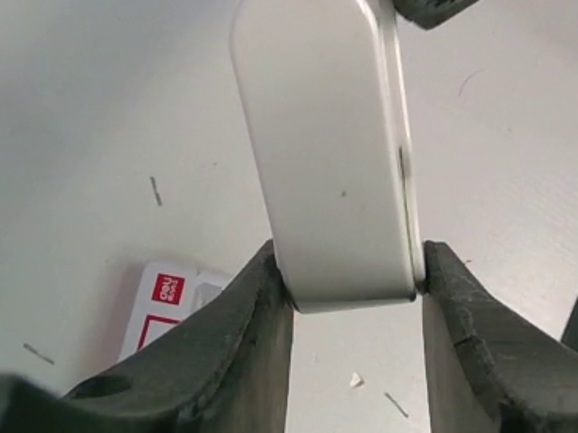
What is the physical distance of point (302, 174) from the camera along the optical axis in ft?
0.354

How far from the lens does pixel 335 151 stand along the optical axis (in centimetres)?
10.5

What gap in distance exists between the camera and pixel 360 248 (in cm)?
11.3

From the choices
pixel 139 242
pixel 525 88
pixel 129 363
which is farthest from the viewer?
pixel 525 88

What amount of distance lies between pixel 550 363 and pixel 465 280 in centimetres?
4.1

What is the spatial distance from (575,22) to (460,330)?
0.290 m

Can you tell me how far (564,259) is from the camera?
291 mm

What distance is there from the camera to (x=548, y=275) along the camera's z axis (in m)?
0.288

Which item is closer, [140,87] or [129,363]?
[129,363]

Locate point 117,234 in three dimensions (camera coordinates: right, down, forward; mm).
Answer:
(-64, 7, 268)

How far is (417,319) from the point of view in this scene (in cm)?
10.3

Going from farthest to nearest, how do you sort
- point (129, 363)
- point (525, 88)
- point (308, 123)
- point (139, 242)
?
point (525, 88)
point (139, 242)
point (308, 123)
point (129, 363)

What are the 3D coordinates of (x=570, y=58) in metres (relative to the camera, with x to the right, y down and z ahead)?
(0.140, -0.078, 0.318)

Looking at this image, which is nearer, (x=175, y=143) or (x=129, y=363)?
(x=129, y=363)

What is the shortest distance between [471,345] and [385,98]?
38mm

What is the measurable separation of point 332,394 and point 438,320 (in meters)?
0.033

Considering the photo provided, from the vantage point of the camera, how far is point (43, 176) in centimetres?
27.0

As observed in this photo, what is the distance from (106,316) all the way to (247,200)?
2.70 inches

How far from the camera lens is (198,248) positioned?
0.889 feet

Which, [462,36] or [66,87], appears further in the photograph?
[462,36]

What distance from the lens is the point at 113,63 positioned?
0.937 ft

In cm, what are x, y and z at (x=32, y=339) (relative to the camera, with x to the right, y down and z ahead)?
(-9.0, 4.3, 25.5)

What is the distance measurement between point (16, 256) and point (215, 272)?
0.236ft
